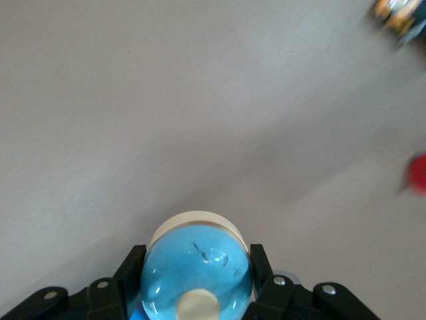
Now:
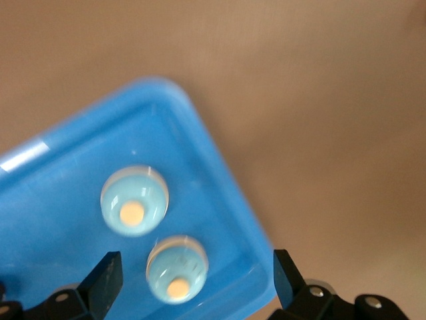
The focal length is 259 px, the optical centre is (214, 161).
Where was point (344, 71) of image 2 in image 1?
[298, 252]
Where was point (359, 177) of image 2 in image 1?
out of view
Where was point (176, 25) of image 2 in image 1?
[124, 231]
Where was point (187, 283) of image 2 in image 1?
out of view
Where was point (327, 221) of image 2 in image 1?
out of view
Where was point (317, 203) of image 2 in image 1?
out of view
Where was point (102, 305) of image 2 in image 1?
on the gripper
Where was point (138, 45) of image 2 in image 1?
[96, 248]
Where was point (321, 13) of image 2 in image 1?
[263, 202]
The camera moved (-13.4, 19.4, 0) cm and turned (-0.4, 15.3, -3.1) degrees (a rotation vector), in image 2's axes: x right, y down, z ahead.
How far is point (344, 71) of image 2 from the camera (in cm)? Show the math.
Match in image 1: (298, 252)
Lens distortion: small
Corrected for the turn = (298, 252) rotated by (0.4, -15.3, 3.1) degrees = (221, 248)
Disparity in y = 248 − 71 = 177 px
Pixels from centre = 248 − 161 = 87 px
Depth = (focal length × move down − pixels from centre × move ahead) ÷ disparity = (259 × 19.4 − 87 × 0) ÷ 177 = (5024.6 − 0) ÷ 177 = 5024.6 ÷ 177 = 28.4 cm
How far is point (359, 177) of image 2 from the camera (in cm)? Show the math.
Match in image 1: out of view, so can't triangulate
Depth ≈ 31.2 cm
